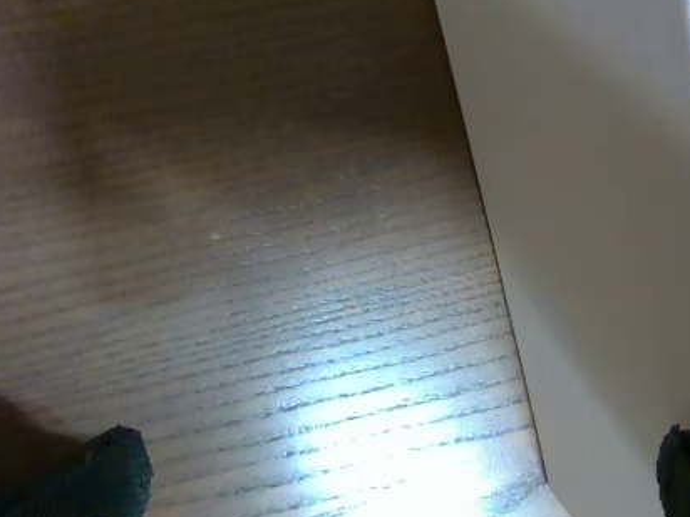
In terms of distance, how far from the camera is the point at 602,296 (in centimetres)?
11.1

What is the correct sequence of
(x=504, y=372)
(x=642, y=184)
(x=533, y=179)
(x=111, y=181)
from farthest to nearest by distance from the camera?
(x=504, y=372) > (x=111, y=181) > (x=533, y=179) > (x=642, y=184)

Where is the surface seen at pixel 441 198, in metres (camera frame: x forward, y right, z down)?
(0.167, 0.030, -0.019)

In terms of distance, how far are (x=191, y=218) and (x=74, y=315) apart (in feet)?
0.142

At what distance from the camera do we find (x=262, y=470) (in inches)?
6.95

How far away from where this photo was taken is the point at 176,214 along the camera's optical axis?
0.526 feet

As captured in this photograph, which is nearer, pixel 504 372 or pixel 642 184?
pixel 642 184

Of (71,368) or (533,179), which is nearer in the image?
(533,179)

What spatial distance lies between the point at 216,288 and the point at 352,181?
5.1 centimetres

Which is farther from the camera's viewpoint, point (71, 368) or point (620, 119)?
point (71, 368)

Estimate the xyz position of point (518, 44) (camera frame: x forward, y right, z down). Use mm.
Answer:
(116, 38, -47)

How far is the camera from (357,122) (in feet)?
0.529

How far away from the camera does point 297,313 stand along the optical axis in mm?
169

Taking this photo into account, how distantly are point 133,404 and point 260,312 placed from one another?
1.84 inches

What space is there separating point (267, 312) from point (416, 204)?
56mm

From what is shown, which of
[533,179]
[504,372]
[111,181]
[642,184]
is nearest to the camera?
[642,184]

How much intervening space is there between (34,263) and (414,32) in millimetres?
126

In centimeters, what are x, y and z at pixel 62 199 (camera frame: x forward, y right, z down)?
(15.7, -7.7, -1.6)

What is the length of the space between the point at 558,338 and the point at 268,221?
8.9cm

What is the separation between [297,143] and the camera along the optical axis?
0.526 ft

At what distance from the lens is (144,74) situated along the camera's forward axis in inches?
6.04

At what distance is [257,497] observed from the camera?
17.8 centimetres

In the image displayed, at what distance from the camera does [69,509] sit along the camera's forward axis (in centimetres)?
7.8
